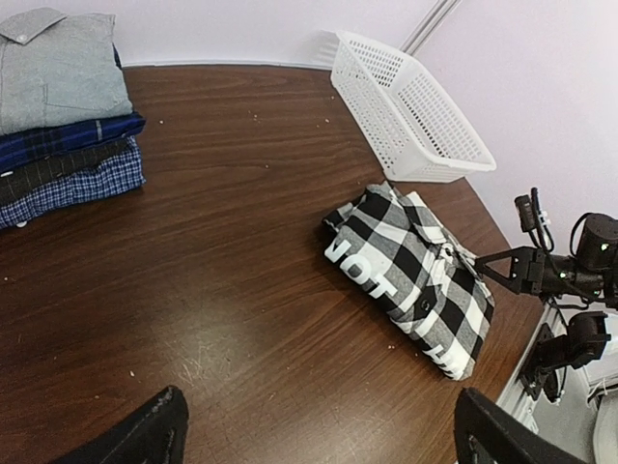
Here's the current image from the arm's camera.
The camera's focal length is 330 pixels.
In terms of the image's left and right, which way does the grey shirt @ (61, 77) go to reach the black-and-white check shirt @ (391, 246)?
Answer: right
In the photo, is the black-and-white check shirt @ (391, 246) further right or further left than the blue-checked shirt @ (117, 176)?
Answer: right
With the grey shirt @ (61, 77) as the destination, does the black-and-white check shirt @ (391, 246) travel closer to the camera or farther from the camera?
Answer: closer
